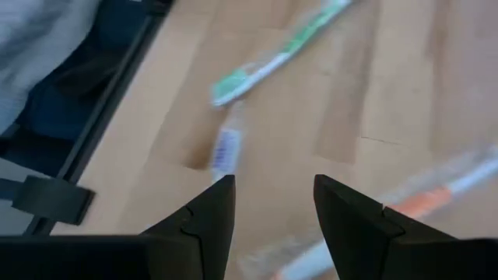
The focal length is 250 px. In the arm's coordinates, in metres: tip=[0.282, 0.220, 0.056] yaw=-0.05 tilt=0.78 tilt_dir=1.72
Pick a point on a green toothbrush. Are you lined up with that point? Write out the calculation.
Green toothbrush: at (275, 62)
Spot straight below the gripper: (283, 204)
Error right in the picture ≈ 0.000 m
Error up in the picture ≈ 0.108 m
Picture right, in the arm's axes = (cos(yaw), sin(yaw)) = (cos(-0.05), sin(-0.05)) = (0.999, -0.050)
Picture up, in the arm's axes = (-sin(yaw), cos(yaw)) = (0.050, 0.999)
Move = error right × picture right + error up × picture up = 0.000 × (0.999, -0.050) + 0.108 × (0.050, 0.999) = (0.005, 0.108) m
New position = tip + move = (0.282, 0.220) + (0.005, 0.108) = (0.287, 0.328) m
Length of the move = √(0.005² + 0.108²) = 0.108 m
Lined up (within 0.02 m)? 0.108 ≥ 0.02, so no
